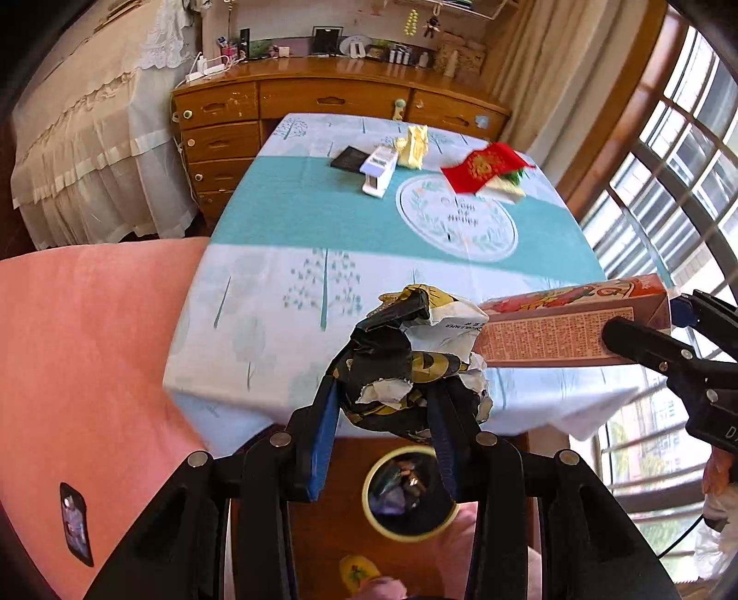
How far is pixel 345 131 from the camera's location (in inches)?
20.61

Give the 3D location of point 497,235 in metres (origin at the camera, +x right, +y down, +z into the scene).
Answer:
(0.184, -0.129, 0.411)

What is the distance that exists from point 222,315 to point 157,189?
1.091 m

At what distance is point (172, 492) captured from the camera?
50 mm

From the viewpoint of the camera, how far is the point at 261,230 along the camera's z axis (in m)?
0.343

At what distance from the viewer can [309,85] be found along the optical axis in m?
0.664

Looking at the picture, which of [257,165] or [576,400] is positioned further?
[257,165]

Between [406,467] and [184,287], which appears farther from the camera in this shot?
[406,467]

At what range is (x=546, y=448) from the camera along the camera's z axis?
29.48 inches

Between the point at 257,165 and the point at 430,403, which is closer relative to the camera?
the point at 430,403

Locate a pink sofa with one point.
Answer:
(92,346)

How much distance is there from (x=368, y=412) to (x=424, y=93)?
965 millimetres

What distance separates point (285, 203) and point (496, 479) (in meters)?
0.413

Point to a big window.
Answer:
(669, 194)

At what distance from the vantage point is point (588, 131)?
0.547 meters

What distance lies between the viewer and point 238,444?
0.365 m

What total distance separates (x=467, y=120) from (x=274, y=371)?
0.973 meters

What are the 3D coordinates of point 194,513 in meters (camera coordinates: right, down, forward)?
(-0.046, 0.048, 0.046)

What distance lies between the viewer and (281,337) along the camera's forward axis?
10.82 inches
